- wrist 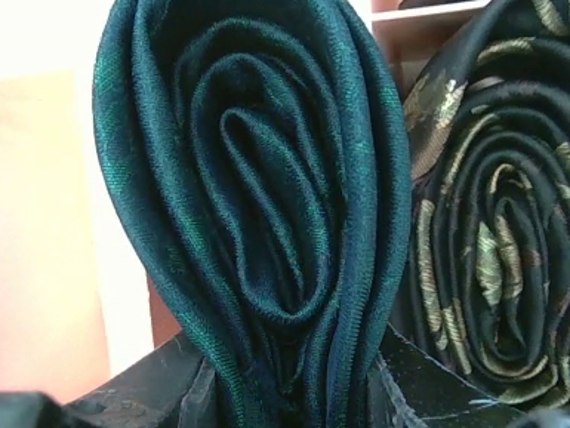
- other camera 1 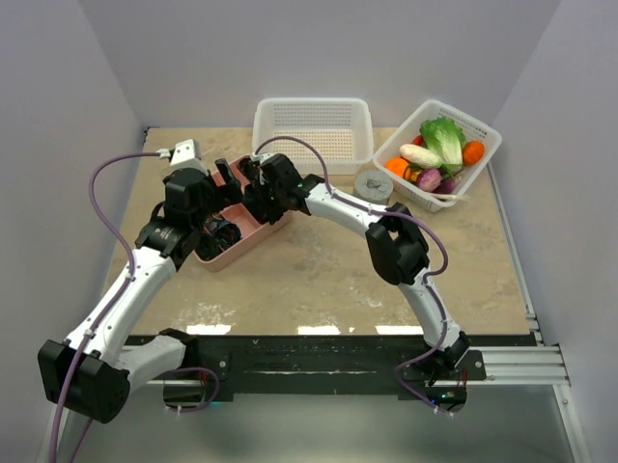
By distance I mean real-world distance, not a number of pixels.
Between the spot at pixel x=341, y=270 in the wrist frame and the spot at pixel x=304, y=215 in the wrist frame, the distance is 0.011 meters.
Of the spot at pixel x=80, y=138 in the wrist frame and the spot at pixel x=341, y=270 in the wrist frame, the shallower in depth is the spot at pixel x=341, y=270 in the wrist frame.
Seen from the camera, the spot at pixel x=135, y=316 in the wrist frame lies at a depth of 0.225 meters.
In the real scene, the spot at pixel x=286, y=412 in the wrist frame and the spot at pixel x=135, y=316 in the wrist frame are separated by 0.137 meters, point to point.
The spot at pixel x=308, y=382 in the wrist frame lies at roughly 0.097 meters from the camera.
